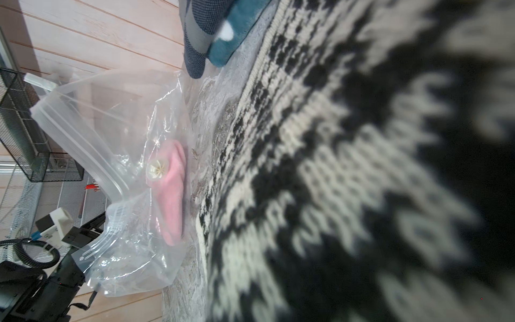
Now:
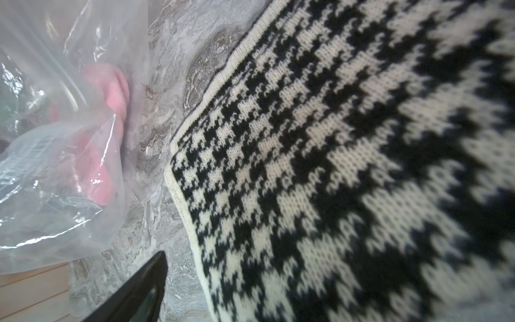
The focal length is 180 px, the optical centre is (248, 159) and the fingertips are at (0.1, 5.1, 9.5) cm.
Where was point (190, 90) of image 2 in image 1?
[215, 151]
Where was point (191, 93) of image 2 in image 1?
[215, 153]
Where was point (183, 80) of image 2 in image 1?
[211, 143]
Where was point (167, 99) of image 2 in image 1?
[204, 158]
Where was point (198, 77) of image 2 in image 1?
[218, 139]
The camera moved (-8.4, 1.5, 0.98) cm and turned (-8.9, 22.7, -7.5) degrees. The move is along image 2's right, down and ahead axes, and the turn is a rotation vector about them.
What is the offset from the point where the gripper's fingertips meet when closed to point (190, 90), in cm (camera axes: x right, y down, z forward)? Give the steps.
Same point in image 1: (215, 151)
Lens distortion: small
Corrected for the turn = (215, 151) rotated by (8.9, -22.7, 7.5) degrees = (133, 108)
Disparity in x = 133 - 190 = -57 px
Pixels from centre = 133 - 248 = -115 px
Depth = (focal length × move right - pixels from centre × move ahead) / disparity = (180 × (-8.4) - (-115) × 0.98) / (-57) = (-1512 - (-112.7)) / (-57) = -1399.3 / (-57) = 24.5 cm
Right of the camera ≈ -7.8 cm
Down from the camera ≈ -8.7 cm
From the fingertips = (right, down, depth) - fingertips = (-7.8, -8.7, 24.5) - (0.1, 5.1, 9.5) = (-7.9, -13.8, 15.0) cm
Between the fingers? no
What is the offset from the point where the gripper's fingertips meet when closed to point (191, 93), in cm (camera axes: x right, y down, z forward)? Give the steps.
Same point in image 1: (215, 153)
Lens distortion: small
Corrected for the turn = (215, 153) rotated by (8.9, -22.7, 7.5) degrees = (132, 110)
Disparity in x = 132 - 191 = -59 px
Pixels from centre = 132 - 248 = -116 px
Depth = (focal length × move right - pixels from centre × move ahead) / disparity = (180 × (-8.4) - (-116) × 0.98) / (-59) = (-1512 - (-113.68)) / (-59) = -1398.32 / (-59) = 23.7 cm
Right of the camera ≈ -7.4 cm
Down from the camera ≈ -8.0 cm
From the fingertips = (right, down, depth) - fingertips = (-7.4, -8.0, 23.7) - (0.1, 5.1, 9.5) = (-7.5, -13.1, 14.2) cm
Between the fingers? no
